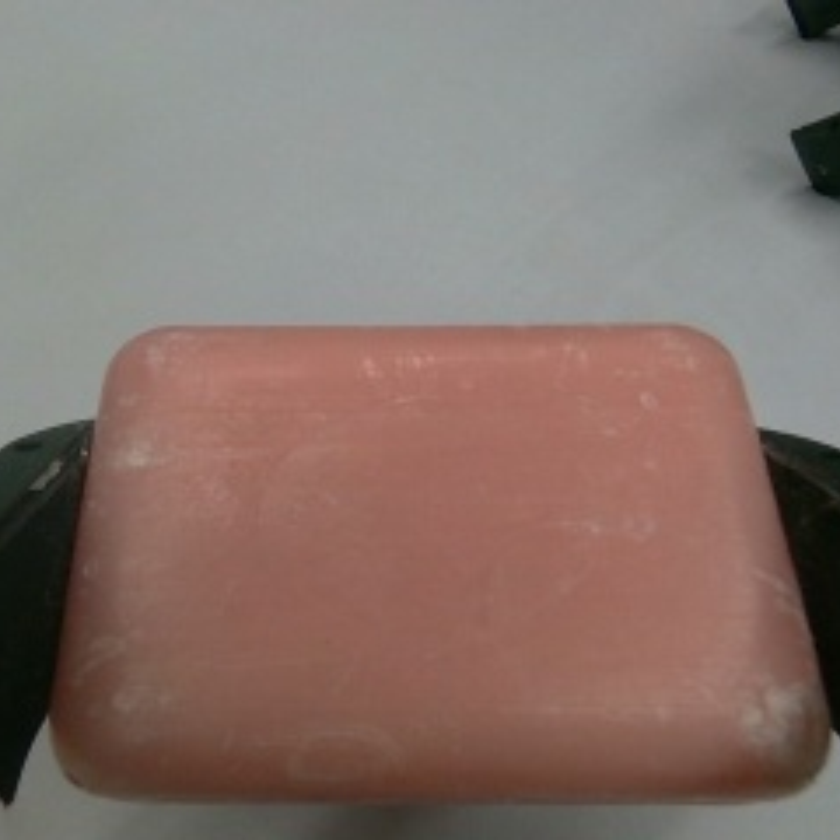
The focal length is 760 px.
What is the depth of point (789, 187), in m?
0.22
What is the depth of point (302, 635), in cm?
7.1
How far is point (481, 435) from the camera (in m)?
0.08
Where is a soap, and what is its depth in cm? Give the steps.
Position in the image: (435, 586)
Edges: (75, 563), (789, 563)
Size in pixels = 789 - 75 = 714 px
Real size ≈ 7.1 cm
Depth = focal length × real size / size in pixels = 760 × 7.1 / 714 = 7.6 cm
